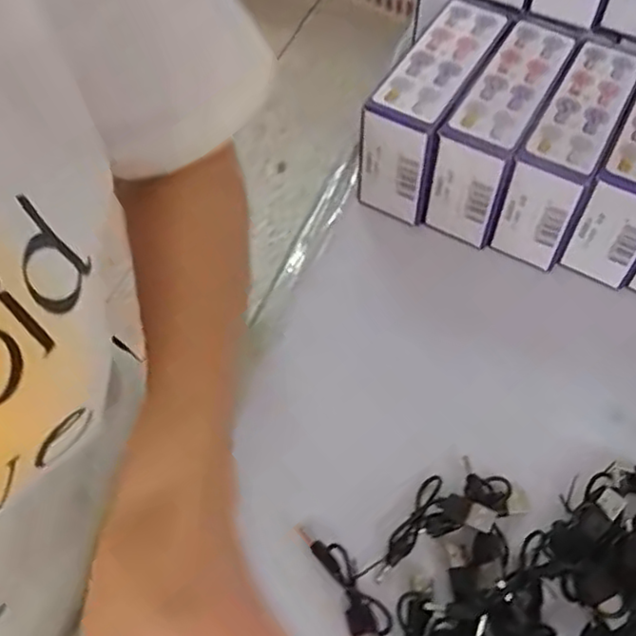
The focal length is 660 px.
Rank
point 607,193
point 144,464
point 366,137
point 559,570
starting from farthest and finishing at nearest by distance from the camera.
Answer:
point 366,137, point 607,193, point 559,570, point 144,464

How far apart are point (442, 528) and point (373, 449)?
10.4 cm

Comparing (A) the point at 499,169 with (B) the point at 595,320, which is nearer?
(A) the point at 499,169

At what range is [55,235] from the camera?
22.5 cm

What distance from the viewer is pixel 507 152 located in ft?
1.27

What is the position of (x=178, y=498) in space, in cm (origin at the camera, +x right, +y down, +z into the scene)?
(-4.9, 6.5, 23.8)

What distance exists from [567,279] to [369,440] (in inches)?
6.87

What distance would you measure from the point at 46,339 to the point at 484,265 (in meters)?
0.31

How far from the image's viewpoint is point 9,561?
0.31 m

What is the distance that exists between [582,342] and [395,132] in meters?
0.18

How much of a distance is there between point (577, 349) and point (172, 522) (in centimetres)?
29.4

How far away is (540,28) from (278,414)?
1.024 ft

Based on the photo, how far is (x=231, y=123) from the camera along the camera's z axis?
1.055 ft

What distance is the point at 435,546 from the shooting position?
32.5 cm

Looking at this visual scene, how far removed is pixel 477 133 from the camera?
0.40 m

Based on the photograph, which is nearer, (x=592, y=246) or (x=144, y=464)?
(x=144, y=464)

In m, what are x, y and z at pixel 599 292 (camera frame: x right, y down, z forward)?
(0.191, -0.017, 0.436)

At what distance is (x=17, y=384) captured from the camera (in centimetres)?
20.8

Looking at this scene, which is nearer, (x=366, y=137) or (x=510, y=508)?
(x=510, y=508)

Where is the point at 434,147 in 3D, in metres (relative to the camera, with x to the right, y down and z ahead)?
(0.071, -0.100, 0.403)

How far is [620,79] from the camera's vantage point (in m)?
0.43

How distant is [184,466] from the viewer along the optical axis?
249mm

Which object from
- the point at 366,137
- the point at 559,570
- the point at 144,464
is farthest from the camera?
the point at 366,137
